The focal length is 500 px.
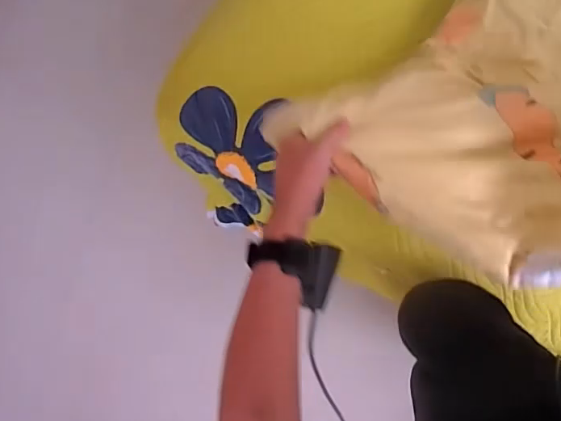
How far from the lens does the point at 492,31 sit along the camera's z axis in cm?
63.9

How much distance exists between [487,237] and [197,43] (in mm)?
598

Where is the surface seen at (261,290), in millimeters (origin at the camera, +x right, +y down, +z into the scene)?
(-19, 71, 448)

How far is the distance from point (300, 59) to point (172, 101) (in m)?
0.25

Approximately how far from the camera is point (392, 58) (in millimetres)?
738

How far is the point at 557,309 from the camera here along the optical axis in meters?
0.71

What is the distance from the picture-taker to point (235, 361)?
41.6 cm

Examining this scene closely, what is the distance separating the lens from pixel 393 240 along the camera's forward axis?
746 mm

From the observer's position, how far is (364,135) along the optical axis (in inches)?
21.12

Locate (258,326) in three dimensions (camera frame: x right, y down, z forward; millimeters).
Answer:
(-22, 100, 429)

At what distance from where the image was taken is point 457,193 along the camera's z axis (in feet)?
1.74

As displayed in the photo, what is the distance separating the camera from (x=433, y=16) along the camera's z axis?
0.74 metres

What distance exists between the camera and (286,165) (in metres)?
0.51

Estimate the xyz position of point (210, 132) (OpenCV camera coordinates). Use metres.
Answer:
(-0.116, -0.122, 0.793)
